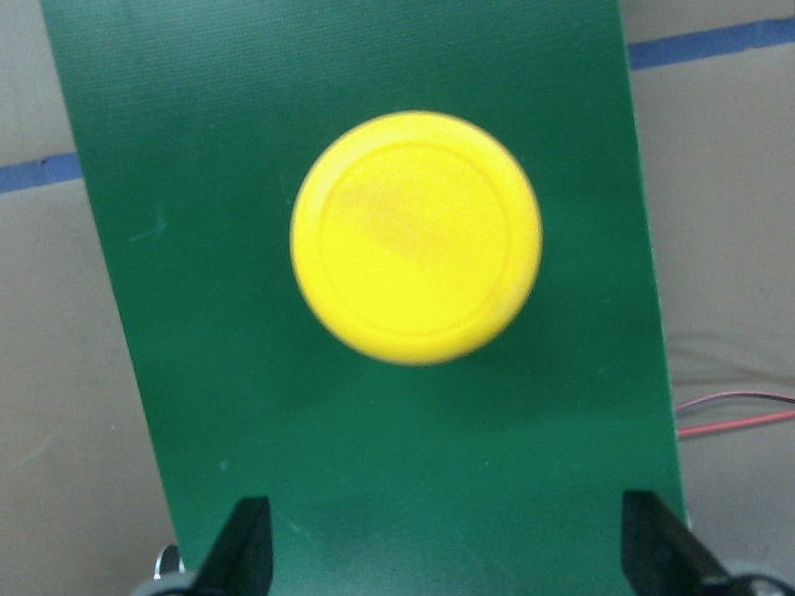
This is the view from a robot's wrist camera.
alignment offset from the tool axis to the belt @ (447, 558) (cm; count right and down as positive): [0, 2]
